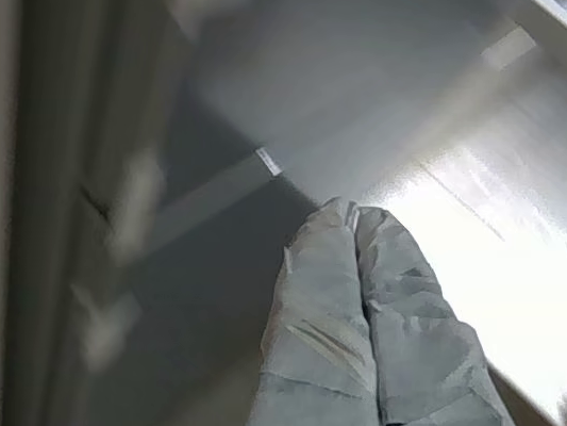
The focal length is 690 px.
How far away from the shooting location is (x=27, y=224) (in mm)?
465

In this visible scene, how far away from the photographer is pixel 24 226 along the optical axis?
1.524 ft

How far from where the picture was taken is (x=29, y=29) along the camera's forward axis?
35.0 centimetres

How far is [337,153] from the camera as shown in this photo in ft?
2.27
